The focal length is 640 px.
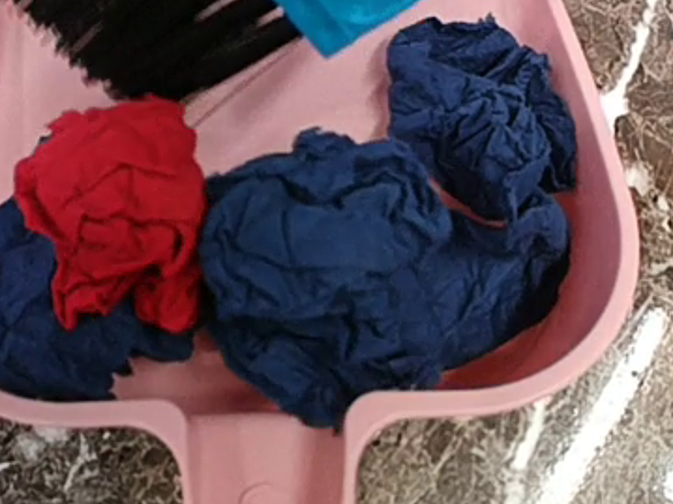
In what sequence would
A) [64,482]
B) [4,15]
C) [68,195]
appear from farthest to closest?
1. [64,482]
2. [4,15]
3. [68,195]

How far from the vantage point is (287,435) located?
0.326 ft

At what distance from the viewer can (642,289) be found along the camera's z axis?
191 mm

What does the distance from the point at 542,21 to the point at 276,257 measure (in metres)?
0.090

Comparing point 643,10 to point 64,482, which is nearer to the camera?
point 64,482

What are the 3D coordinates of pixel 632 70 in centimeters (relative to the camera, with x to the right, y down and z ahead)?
(11.0, -6.6, 21.5)

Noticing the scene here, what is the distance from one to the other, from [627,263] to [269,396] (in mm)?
66

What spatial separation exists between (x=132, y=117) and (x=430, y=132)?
63 mm

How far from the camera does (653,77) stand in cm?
21.5

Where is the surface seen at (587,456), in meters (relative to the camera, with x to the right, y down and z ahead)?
(0.076, 0.060, 0.176)

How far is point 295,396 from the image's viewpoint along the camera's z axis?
10.4 centimetres

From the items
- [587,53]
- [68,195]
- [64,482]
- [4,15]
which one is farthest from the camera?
[587,53]

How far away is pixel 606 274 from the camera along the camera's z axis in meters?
0.109

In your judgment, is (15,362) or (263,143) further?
(263,143)

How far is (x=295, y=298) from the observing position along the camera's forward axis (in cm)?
10.2

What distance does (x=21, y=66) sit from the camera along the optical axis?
0.140 metres

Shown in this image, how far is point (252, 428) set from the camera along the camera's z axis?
0.099m

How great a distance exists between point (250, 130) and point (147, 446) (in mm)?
98

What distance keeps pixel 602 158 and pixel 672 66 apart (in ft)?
0.447

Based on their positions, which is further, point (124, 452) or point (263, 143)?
point (124, 452)

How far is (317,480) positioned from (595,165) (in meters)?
0.079

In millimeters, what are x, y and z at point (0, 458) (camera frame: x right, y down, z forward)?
(-103, 64, 173)

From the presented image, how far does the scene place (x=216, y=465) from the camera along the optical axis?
0.312 feet
